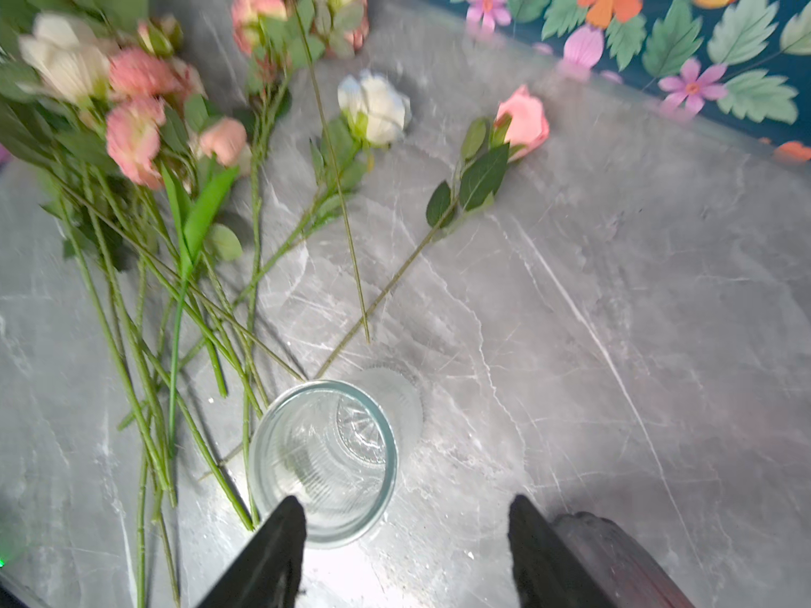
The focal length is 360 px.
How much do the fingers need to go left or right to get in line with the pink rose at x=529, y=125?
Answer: right 13.1 centimetres
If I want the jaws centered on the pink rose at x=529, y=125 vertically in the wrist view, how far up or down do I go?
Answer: up 8.3 centimetres
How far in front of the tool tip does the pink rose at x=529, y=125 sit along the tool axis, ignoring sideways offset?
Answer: 33.6 centimetres
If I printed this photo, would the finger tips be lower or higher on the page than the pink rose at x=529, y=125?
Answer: lower
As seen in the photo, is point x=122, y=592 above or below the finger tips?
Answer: below
